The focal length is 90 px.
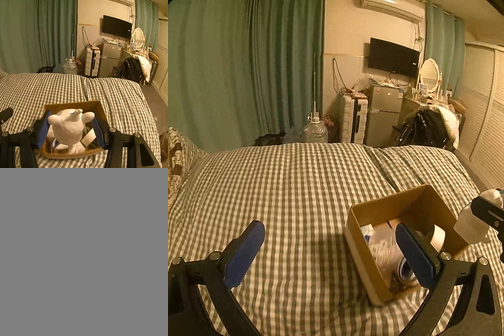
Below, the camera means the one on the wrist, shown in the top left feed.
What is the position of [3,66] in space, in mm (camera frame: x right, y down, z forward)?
(-1060, -259, 832)

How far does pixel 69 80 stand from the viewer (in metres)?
0.60

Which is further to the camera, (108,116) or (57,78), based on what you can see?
(57,78)

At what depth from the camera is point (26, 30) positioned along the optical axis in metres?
1.20

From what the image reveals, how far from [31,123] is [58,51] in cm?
203.9

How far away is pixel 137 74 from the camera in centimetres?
104.9

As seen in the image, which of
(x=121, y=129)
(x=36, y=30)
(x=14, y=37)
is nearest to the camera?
(x=121, y=129)

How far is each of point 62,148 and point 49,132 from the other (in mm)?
63

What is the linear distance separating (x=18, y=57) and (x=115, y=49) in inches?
71.22

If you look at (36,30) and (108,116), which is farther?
(36,30)

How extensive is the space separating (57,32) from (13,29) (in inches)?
44.18

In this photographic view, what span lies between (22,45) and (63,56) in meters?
1.08

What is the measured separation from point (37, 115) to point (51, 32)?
2059 millimetres

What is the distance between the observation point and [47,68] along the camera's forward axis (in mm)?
2146

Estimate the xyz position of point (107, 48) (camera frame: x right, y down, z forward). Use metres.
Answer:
(0.479, -0.709, 1.654)

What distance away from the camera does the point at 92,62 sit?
5.824 ft

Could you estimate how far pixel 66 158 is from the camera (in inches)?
8.70

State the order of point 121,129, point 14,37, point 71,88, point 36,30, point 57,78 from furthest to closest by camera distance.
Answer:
point 36,30 > point 14,37 > point 57,78 > point 71,88 > point 121,129

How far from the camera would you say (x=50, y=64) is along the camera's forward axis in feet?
7.30

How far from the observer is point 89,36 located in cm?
185.5

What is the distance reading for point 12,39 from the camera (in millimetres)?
888

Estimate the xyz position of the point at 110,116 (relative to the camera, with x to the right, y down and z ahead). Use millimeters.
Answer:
(136, 156, 408)
